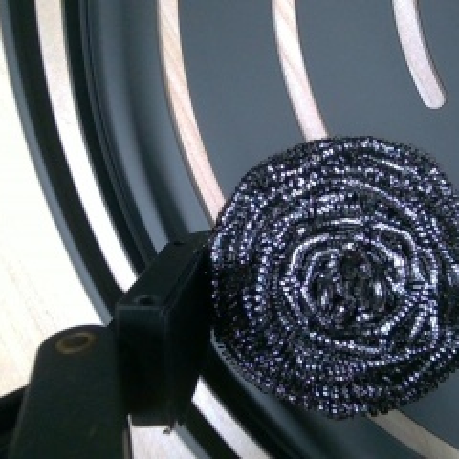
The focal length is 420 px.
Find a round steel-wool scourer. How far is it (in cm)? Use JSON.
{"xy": [343, 255], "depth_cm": 6.7}
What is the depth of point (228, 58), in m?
0.142
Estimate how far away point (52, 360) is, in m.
0.059
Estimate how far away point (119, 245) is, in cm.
14.4
